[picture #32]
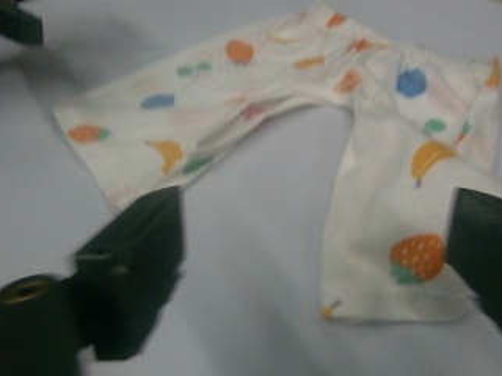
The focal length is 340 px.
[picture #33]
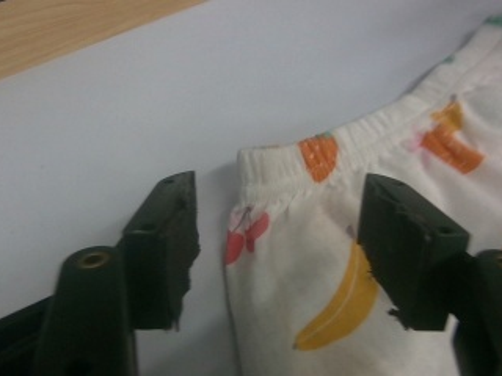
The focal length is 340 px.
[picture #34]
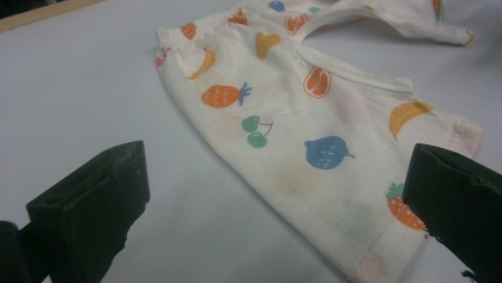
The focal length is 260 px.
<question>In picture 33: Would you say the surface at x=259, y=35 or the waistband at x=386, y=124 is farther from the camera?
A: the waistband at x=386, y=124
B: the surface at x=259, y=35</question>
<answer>B</answer>
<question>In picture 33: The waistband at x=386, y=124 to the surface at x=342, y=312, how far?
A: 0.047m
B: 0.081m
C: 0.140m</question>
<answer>B</answer>
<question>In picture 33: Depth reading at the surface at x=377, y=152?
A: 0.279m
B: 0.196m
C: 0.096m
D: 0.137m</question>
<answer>D</answer>
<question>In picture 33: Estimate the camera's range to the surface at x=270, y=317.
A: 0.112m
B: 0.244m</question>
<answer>A</answer>
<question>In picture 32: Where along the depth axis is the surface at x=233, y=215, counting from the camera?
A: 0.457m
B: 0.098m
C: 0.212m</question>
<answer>C</answer>
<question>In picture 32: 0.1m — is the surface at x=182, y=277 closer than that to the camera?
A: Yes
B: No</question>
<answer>B</answer>
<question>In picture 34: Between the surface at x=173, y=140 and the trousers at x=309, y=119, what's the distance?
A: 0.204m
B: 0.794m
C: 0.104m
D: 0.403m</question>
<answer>C</answer>
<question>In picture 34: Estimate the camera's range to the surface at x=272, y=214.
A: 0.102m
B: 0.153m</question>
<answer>B</answer>
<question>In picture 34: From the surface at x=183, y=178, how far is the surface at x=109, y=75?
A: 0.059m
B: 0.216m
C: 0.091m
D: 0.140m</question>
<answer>D</answer>
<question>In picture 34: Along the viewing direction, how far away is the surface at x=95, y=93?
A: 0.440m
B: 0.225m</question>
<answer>B</answer>
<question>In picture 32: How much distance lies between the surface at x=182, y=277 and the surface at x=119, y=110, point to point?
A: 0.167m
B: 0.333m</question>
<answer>A</answer>
